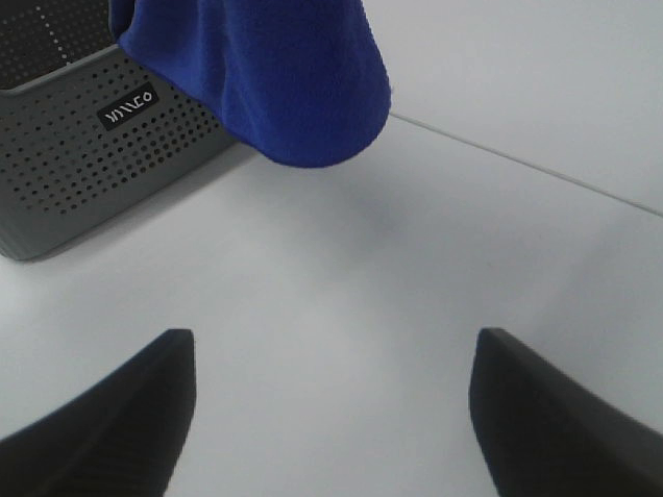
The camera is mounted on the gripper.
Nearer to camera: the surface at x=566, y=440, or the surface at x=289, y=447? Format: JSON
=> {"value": "surface at x=566, y=440"}
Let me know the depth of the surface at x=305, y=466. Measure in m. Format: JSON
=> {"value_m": 0.326}
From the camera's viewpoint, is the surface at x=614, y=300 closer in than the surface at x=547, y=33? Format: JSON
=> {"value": true}
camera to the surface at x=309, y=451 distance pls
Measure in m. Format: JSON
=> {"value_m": 0.331}
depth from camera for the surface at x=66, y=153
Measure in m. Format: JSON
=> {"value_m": 0.443}
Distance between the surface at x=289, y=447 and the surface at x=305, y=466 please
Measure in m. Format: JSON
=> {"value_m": 0.017}
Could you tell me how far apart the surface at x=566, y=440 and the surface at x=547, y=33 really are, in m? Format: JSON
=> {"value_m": 0.468}
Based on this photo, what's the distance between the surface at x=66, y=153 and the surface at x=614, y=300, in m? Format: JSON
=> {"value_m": 0.444}
